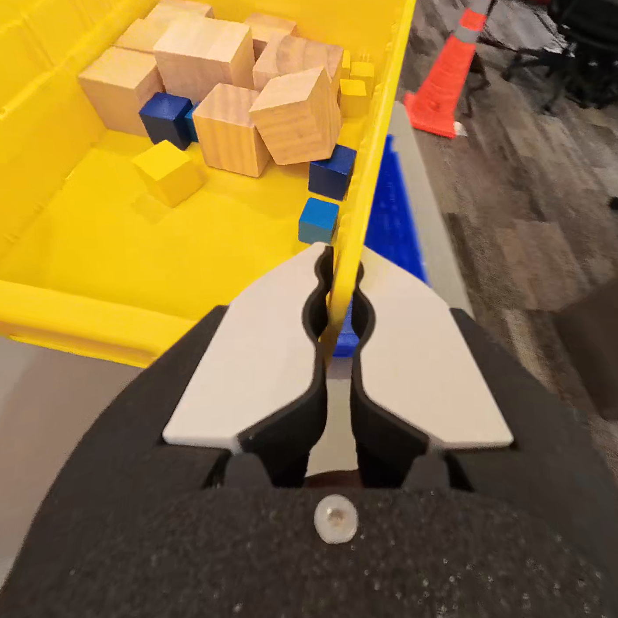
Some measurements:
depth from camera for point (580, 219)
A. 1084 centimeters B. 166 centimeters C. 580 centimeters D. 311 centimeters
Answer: B.
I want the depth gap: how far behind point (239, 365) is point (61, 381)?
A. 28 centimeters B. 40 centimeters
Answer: A.
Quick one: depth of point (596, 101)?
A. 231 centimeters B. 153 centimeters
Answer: A.
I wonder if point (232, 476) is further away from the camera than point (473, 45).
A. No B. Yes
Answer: A.
